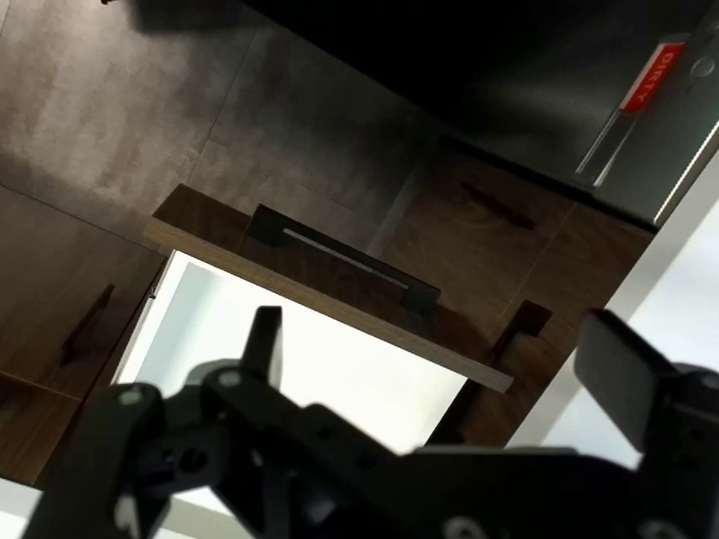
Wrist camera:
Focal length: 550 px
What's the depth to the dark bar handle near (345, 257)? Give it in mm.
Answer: 629
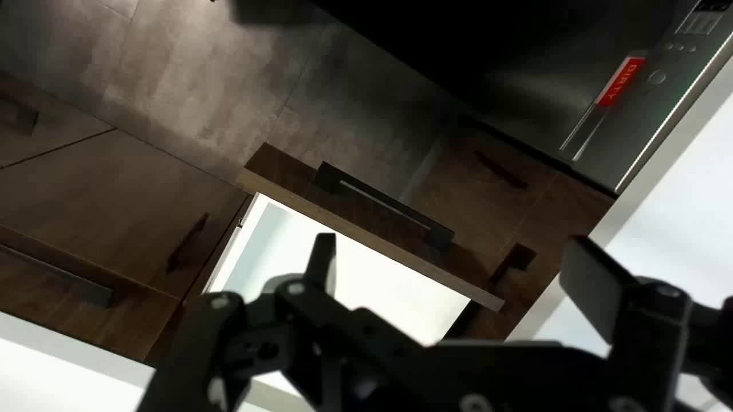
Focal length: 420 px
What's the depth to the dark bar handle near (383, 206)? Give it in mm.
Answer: 629
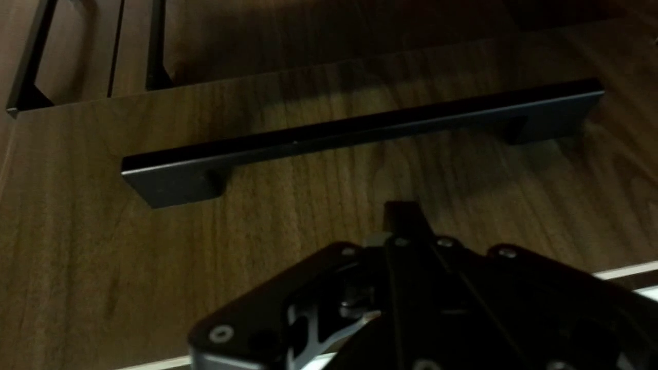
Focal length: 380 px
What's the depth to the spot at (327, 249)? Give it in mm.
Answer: 119
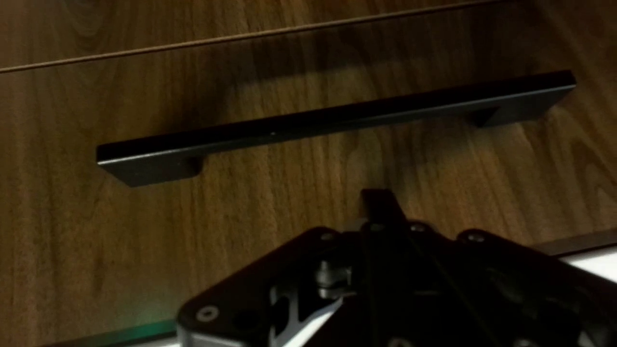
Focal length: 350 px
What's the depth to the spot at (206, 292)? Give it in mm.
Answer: 91
